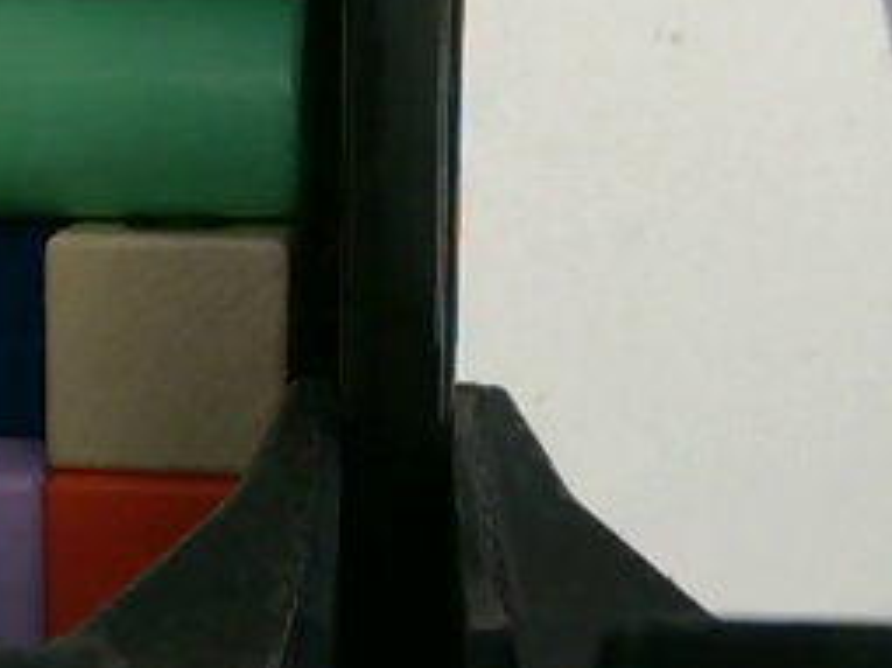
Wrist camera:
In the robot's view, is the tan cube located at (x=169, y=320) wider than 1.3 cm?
Yes.
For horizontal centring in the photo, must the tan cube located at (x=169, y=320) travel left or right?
Right.
